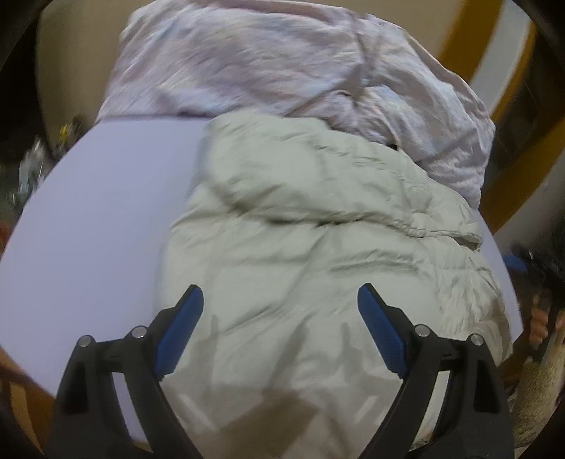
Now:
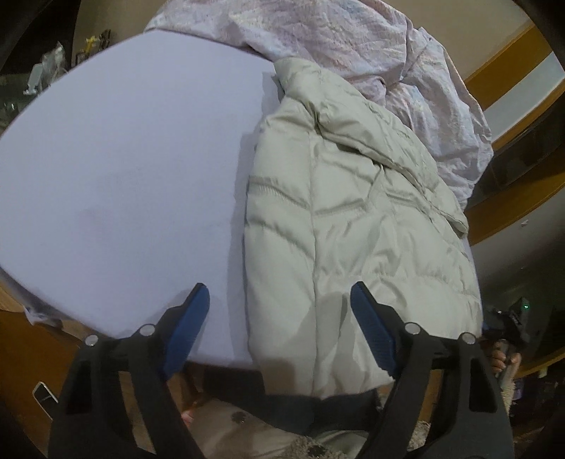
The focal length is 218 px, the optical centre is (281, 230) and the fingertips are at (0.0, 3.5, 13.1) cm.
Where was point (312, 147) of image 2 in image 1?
[221, 245]
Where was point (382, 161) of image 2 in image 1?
[330, 218]
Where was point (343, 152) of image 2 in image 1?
[270, 229]
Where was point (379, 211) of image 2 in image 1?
[305, 307]
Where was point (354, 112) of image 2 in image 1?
[280, 170]
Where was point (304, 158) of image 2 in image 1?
[207, 266]
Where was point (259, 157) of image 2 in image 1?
[159, 286]
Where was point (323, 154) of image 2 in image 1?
[232, 251]
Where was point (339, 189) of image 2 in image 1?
[241, 300]
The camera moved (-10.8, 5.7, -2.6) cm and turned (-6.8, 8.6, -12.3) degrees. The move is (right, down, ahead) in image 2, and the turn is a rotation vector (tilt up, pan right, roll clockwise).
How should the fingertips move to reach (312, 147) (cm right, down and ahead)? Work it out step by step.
In image 1: (221, 245)
Lens distortion: small
With the camera's turn undone = (221, 245) rotated by (6.8, -8.6, 12.3) degrees = (185, 202)
Shift in x = 185 - 312 = -127 px
Pixels from centre = 185 - 281 = -96 px
Depth = (focal length * move right - pixels from centre * move ahead) / shift = (218 * (-10.8) - (-96) * (-2.6)) / (-127) = (-2354.4 - 249.6) / (-127) = -2604 / (-127) = 20.5 cm
Right of the camera ~ 3.1 cm
Down from the camera ~ -8.2 cm
Offset = (right, down, depth) - fingertips = (3.1, -8.2, 20.5) - (0.0, 3.5, 13.1) = (3.1, -11.7, 7.4) cm
If I closed now, would that point be between the fingertips? no
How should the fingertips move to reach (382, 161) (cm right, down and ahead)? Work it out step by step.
In image 1: (330, 218)
Lens distortion: too large to triangulate
Depth by eye ~ 24.3 cm
Right of the camera ~ 12.8 cm
Down from the camera ~ -8.7 cm
Offset = (right, down, depth) - fingertips = (12.8, -8.7, 24.3) - (0.0, 3.5, 13.1) = (12.8, -12.2, 11.2) cm
If I closed now, would that point be between the fingertips? no
